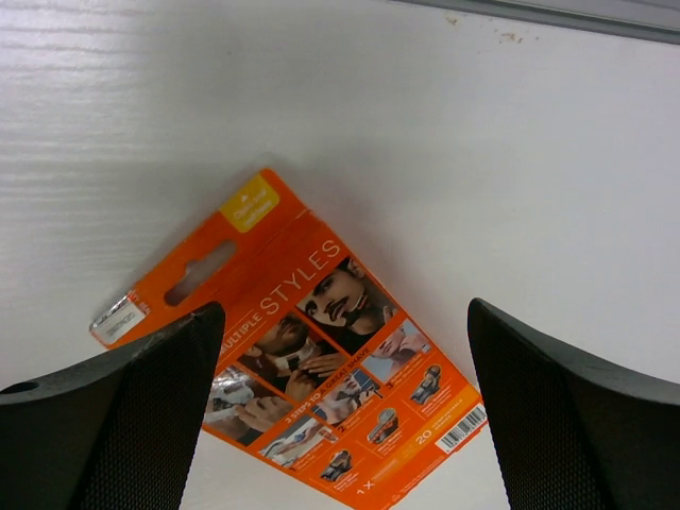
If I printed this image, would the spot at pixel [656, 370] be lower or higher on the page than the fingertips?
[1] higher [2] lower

[2]

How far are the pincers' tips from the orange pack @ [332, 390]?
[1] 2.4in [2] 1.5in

[1]

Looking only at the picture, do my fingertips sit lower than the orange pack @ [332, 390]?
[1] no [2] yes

[1]

